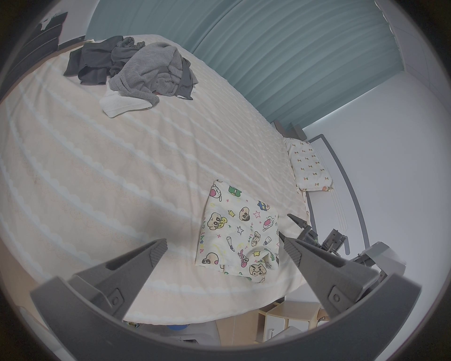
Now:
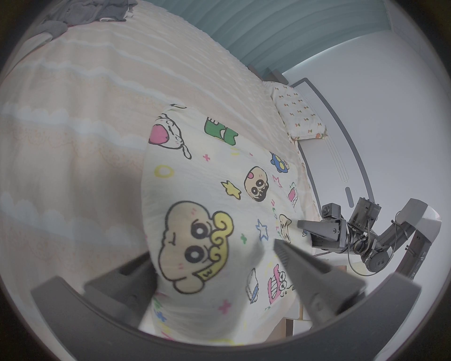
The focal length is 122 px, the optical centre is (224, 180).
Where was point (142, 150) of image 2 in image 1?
[209, 197]
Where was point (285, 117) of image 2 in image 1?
[296, 171]
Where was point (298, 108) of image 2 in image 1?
[309, 163]
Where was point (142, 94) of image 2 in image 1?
[208, 172]
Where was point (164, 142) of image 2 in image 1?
[214, 195]
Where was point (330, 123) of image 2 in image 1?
[337, 177]
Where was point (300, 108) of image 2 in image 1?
[311, 164]
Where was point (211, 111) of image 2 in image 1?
[235, 179]
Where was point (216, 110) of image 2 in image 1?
[237, 178]
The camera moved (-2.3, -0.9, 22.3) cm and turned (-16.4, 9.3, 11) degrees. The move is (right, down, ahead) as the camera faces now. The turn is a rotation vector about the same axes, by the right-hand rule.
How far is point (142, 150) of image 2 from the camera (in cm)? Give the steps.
In image 1: (209, 197)
Lens distortion: too large to triangulate
Estimated depth ≈ 9.1 cm
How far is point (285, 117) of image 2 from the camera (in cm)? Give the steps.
In image 1: (296, 171)
Lens distortion: too large to triangulate
Estimated depth ≈ 78.7 cm
